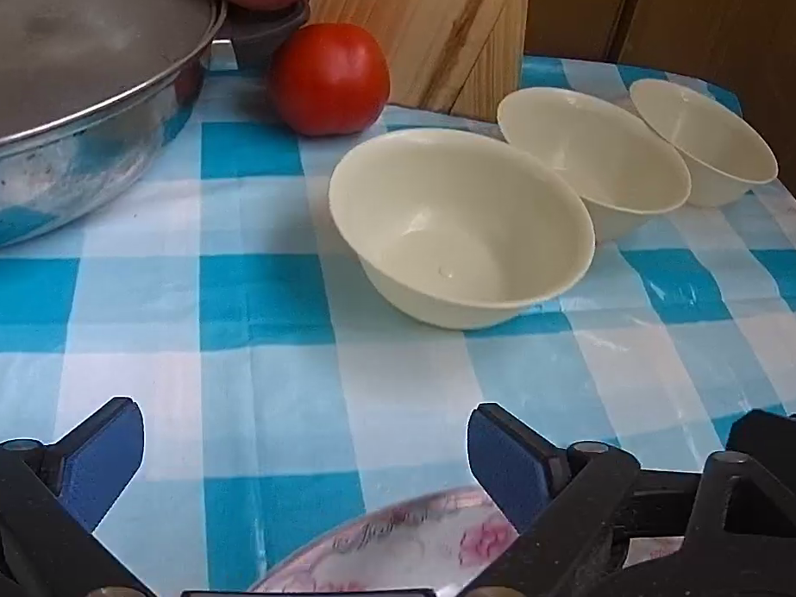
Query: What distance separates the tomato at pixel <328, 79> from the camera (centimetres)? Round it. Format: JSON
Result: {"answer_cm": 34}
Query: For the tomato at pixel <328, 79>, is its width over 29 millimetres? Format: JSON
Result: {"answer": true}
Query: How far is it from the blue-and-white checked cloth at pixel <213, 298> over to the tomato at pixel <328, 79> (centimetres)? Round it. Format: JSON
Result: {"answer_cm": 14}
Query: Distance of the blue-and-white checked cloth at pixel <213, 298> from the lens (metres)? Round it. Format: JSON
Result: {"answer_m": 0.28}
